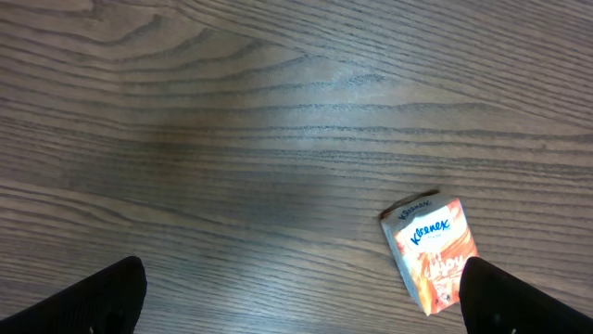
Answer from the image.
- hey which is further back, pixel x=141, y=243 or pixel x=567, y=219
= pixel x=567, y=219
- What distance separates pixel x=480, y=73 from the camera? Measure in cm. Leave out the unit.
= 21.1
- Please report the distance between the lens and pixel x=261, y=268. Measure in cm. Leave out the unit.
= 22.2
